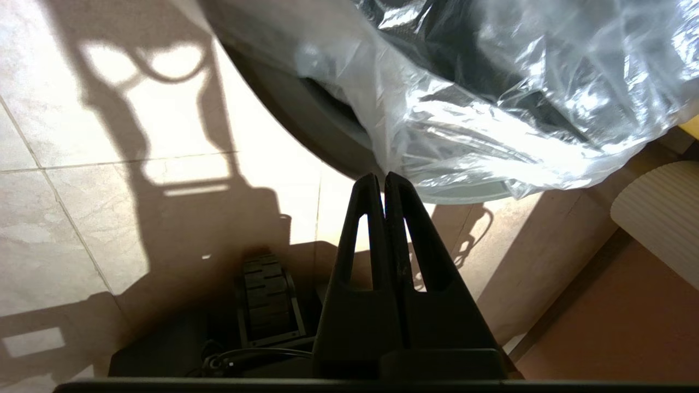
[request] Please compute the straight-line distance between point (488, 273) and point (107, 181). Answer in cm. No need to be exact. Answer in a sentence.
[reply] distance from point (488, 273) to point (107, 181) is roughly 82 centimetres
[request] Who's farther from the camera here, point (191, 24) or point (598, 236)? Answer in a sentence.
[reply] Of the pair point (191, 24) and point (598, 236), the one farther out is point (598, 236).
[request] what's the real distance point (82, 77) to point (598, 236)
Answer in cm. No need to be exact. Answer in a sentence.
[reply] The distance from point (82, 77) to point (598, 236) is 114 centimetres.
